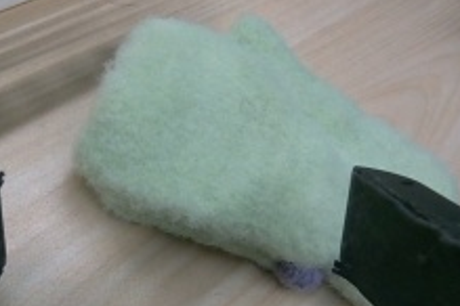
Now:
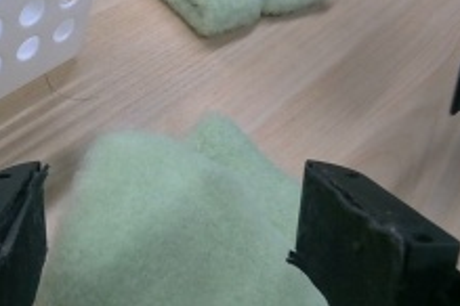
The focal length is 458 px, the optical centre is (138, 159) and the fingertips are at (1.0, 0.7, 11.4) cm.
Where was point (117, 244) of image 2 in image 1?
[157, 102]
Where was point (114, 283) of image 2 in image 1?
[153, 135]
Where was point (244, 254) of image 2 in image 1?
[277, 129]
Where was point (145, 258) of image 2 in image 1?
[183, 119]
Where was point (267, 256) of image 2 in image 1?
[298, 132]
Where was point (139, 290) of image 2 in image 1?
[176, 144]
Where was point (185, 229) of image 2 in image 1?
[221, 101]
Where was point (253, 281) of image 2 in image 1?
[283, 151]
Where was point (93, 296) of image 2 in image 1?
[133, 143]
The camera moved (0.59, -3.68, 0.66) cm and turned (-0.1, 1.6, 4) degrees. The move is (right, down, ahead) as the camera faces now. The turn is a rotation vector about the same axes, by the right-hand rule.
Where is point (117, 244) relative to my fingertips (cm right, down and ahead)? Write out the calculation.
In image 1: (157, 102)
Lens distortion: small
Without the rotation = (157, 102) rotated by (0.1, -1.6, -4) degrees = (140, 100)
Disparity in y = 100 - 244 = -144 px
Pixels from centre = 100 - 159 = -59 px
Depth = (focal length * move down - pixels from centre * move ahead) / disparity = (458 * (-3.68) - (-59) * 0.66) / (-144) = (-1685.44 - (-38.94)) / (-144) = -1646.5 / (-144) = 11.4 cm
Right of the camera = (x - centre x) * depth / focal length = (117 - 138) * 11.4 / 458 = -0.5 cm
Down from the camera = (y - centre y) * depth / focal length = (244 - 159) * 11.4 / 458 = 2.1 cm
Offset = (right, down, depth) - fingertips = (-0.5, 2.1, 11.4) - (1.0, 0.7, 11.4) = (-1.5, 1.4, 0.0) cm
Would closing now pinch that exact spot? maybe
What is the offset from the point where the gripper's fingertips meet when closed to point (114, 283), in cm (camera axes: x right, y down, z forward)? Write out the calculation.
In image 1: (153, 135)
Lens distortion: small
Without the rotation = (153, 135) rotated by (0.1, -1.6, -4) degrees = (138, 134)
Disparity in y = 134 - 283 = -149 px
Pixels from centre = 134 - 159 = -25 px
Depth = (focal length * move down - pixels from centre * move ahead) / disparity = (458 * (-3.68) - (-25) * 0.66) / (-149) = (-1685.44 - (-16.5)) / (-149) = -1668.94 / (-149) = 11.2 cm
Right of the camera = (x - centre x) * depth / focal length = (114 - 138) * 11.2 / 458 = -0.6 cm
Down from the camera = (y - centre y) * depth / focal length = (283 - 159) * 11.2 / 458 = 3.0 cm
Offset = (right, down, depth) - fingertips = (-0.6, 3.0, 11.2) - (1.0, 0.7, 11.4) = (-1.6, 2.3, -0.2) cm
Would closing now pinch that exact spot? no
